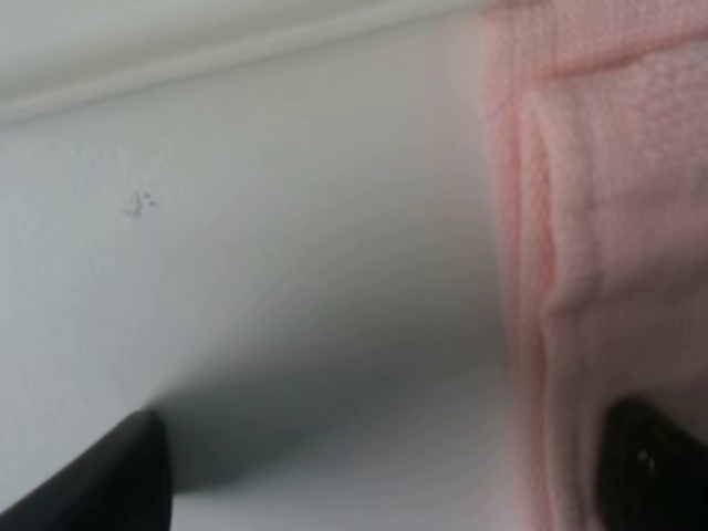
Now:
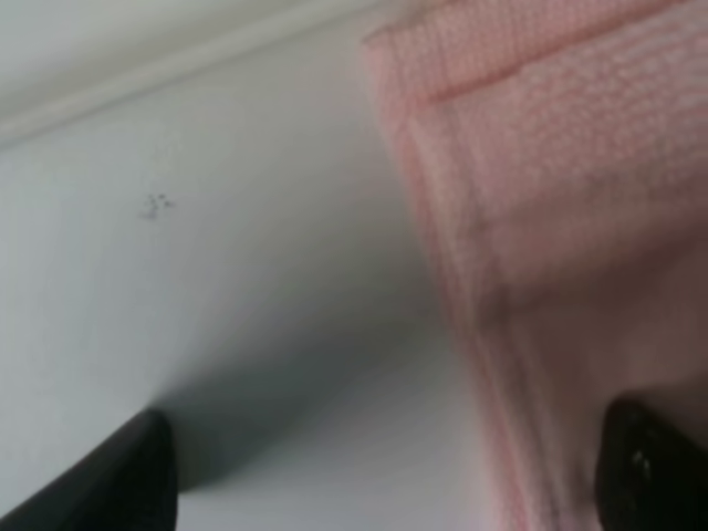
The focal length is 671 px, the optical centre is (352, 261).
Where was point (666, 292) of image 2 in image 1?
[642, 336]
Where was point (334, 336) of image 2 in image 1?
[309, 344]
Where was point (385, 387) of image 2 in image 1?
[355, 402]
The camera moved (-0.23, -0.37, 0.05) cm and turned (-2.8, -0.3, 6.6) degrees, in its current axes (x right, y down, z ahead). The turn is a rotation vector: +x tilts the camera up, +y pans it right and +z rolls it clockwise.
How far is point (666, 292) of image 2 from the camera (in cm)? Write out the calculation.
Match in image 1: (642, 336)
Lens distortion: small
Without the rotation = (642, 336) rotated by (2.8, 0.3, -6.6) degrees = (650, 269)
Disparity in y = 269 - 292 = -23 px
Pixels from centre = 269 - 261 = 8 px
Depth = (focal length * move down - pixels from centre * move ahead) / disparity = (671 * (-0.37) - 8 * 0.05) / (-23) = (-248.27 - 0.4) / (-23) = -248.67 / (-23) = 10.8 cm
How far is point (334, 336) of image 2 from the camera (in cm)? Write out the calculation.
Match in image 1: (309, 344)
Lens distortion: small
Without the rotation = (309, 344) rotated by (2.8, 0.3, -6.6) degrees = (321, 315)
Disparity in y = 315 - 336 = -21 px
Pixels from centre = 315 - 261 = 54 px
Depth = (focal length * move down - pixels from centre * move ahead) / disparity = (671 * (-0.37) - 54 * 0.05) / (-21) = (-248.27 - 2.7) / (-21) = -250.97 / (-21) = 12.0 cm
